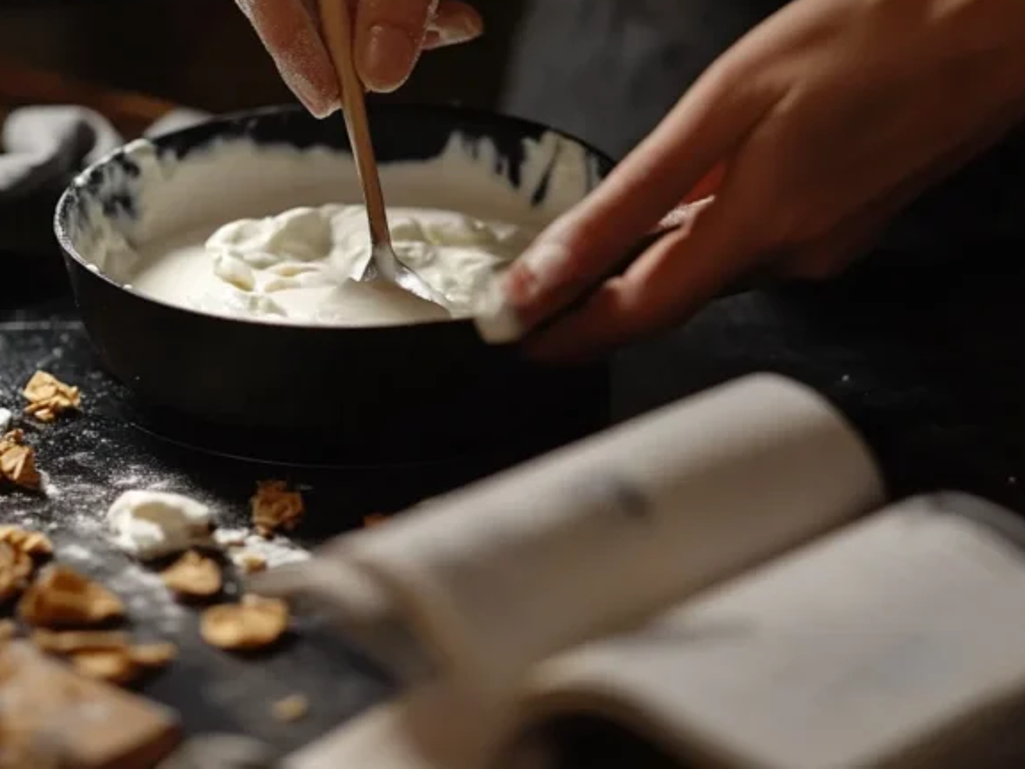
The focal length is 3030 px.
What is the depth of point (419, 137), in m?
1.201
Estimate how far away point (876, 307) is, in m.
1.162
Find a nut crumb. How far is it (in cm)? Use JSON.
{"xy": [105, 654], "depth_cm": 91.5}
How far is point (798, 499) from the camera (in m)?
0.894
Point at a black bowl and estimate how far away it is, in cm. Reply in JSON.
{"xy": [312, 360], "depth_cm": 99.1}
